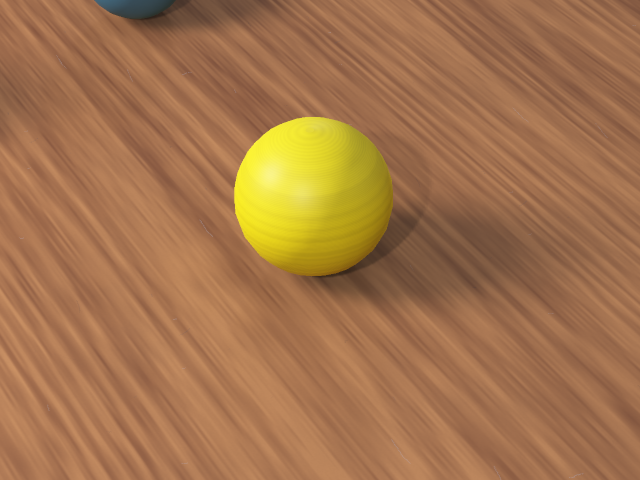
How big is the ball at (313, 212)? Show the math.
True span ≈ 6.5 cm
Endpoints: (313, 117), (313, 275)
Span in the image = 275 - 117 = 158 px
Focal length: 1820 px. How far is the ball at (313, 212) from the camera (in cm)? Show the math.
Distance from the camera = focal length * true span / span in the image = 1820 * 6.5 / 158 = 74.9 cm
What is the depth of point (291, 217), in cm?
73.4
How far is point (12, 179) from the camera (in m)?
0.844
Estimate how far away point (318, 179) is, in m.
0.732
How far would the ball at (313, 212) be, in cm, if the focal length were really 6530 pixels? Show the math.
Distance from the camera = focal length * true span / span in the image = 6530 * 6.5 / 158 = 268.6 cm
